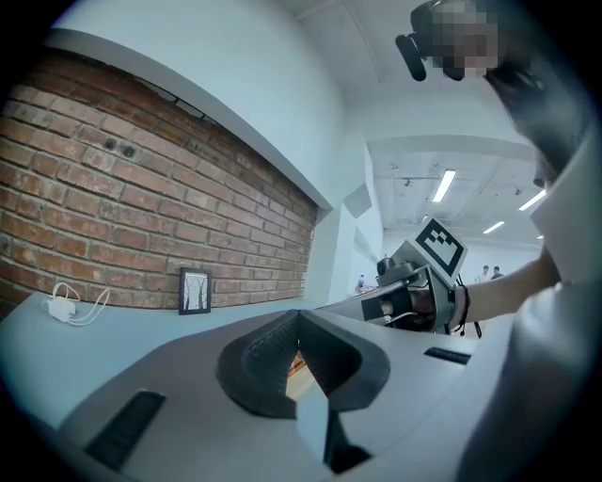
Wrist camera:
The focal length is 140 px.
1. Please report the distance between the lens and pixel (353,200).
1.060 m.
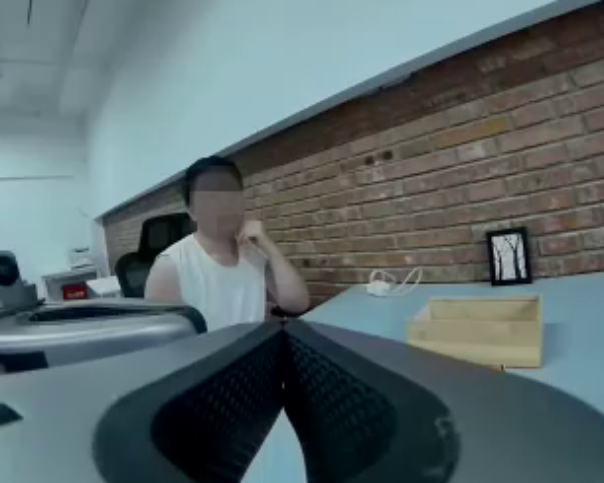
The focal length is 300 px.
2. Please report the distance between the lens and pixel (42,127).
3.361 m.
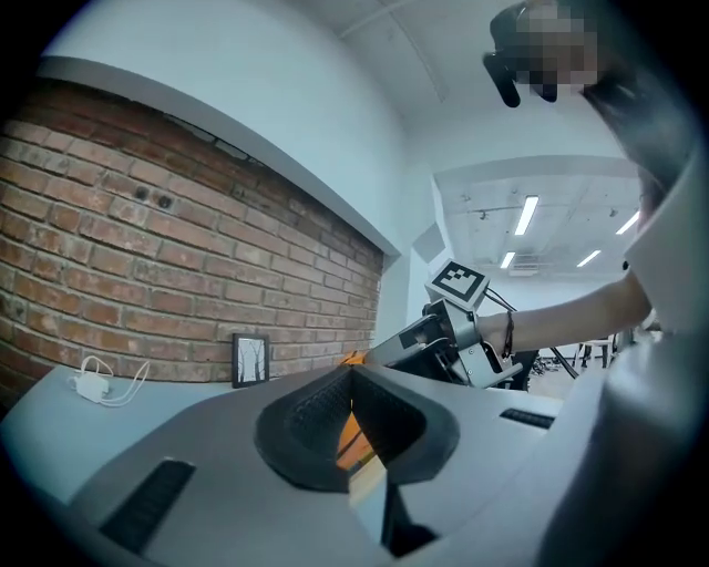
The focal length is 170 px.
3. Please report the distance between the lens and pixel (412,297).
1.005 m.
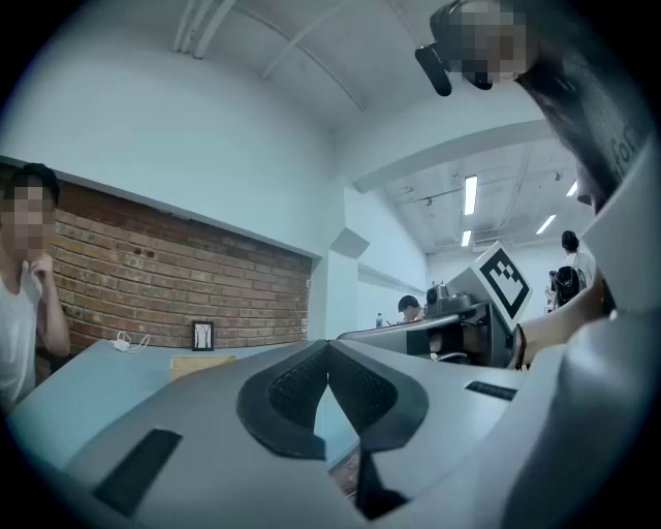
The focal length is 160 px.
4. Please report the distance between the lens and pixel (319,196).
1.330 m.
